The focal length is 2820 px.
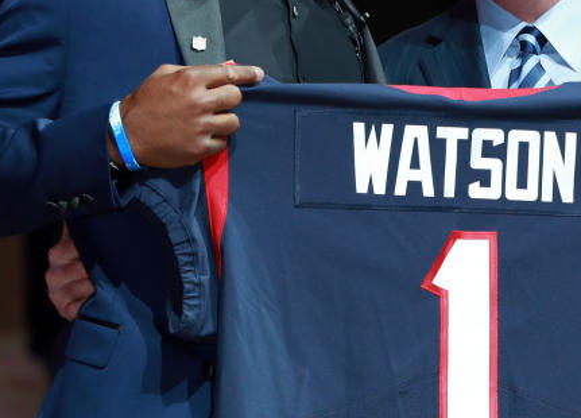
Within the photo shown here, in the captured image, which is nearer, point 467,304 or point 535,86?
point 467,304

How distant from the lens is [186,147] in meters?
3.95

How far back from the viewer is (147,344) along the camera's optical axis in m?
4.23

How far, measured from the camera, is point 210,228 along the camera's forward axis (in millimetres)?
4131

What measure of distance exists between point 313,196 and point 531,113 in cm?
35

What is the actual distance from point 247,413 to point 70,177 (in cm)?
42

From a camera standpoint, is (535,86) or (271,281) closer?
(271,281)

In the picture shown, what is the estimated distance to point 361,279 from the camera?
13.8 ft

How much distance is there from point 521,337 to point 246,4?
86 centimetres

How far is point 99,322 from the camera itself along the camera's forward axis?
14.0 feet

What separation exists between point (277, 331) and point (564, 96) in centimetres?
55

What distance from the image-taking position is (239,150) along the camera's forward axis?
164 inches

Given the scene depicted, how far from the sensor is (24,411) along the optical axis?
8991 millimetres

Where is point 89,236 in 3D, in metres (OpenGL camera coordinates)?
(-0.31, -0.04, -4.38)

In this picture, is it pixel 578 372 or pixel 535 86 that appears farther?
pixel 535 86

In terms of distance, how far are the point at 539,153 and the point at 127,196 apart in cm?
63

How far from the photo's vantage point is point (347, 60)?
499 centimetres

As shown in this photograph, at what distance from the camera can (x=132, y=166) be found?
4015 millimetres

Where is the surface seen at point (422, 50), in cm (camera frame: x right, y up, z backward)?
(25, 30, -529)

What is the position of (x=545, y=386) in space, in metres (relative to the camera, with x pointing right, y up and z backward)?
(0.38, -0.26, -4.17)

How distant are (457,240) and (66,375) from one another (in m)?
0.62
